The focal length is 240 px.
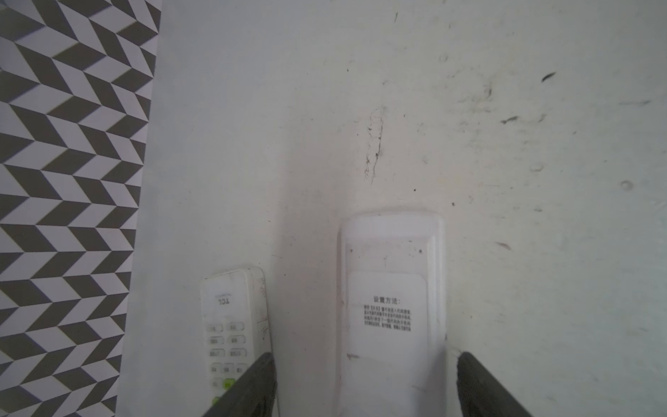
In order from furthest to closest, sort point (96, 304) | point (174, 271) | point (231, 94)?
point (96, 304) → point (174, 271) → point (231, 94)

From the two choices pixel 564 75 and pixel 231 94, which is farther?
pixel 231 94

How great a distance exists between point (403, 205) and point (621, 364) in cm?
10.1

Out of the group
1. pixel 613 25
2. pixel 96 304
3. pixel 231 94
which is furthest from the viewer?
pixel 96 304

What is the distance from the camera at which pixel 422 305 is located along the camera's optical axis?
10.1 cm

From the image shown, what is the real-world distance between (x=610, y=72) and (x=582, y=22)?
0.024 metres

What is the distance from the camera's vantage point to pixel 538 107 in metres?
0.097

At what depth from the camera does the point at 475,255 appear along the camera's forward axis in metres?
0.104

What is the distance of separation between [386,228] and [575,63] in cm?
10.0

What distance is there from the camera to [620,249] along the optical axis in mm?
78

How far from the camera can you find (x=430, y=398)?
0.318 ft

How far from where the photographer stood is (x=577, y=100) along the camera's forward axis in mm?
90

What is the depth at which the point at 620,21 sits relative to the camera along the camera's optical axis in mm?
86

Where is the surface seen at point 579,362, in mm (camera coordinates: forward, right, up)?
(80, 96, -56)

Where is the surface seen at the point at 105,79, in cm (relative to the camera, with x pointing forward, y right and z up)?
(31.5, -25.5, 13.5)

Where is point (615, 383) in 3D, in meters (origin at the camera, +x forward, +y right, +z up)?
(0.073, 0.105, -0.061)

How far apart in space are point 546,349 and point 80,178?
0.433 metres

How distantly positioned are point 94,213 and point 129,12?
0.732ft

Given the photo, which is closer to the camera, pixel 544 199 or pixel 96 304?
pixel 544 199

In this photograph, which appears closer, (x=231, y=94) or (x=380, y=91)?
(x=380, y=91)

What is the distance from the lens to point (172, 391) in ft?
0.761

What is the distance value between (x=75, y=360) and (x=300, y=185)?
366 millimetres

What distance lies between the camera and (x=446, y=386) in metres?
0.097
